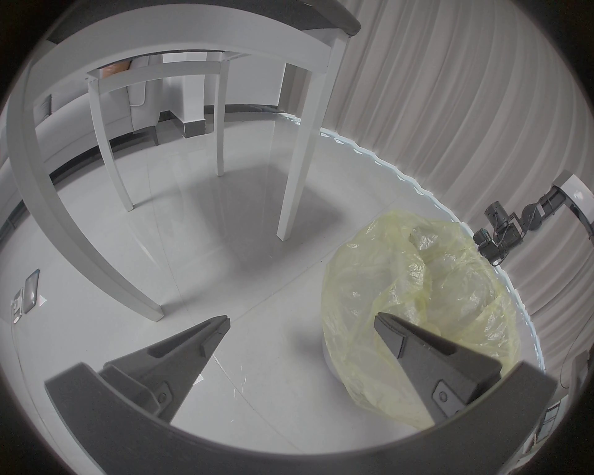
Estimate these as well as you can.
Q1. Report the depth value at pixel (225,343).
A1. roughly 236 mm

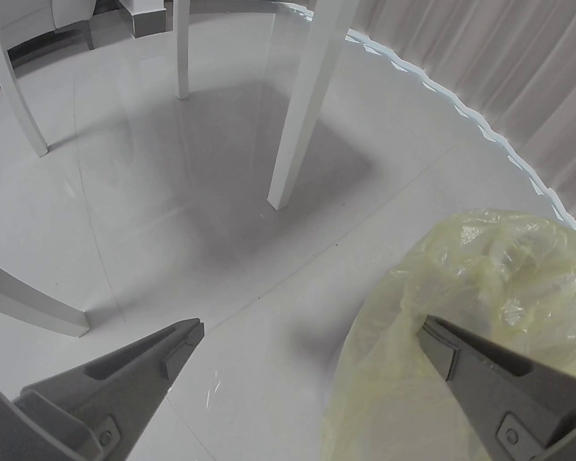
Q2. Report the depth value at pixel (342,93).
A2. roughly 638 mm

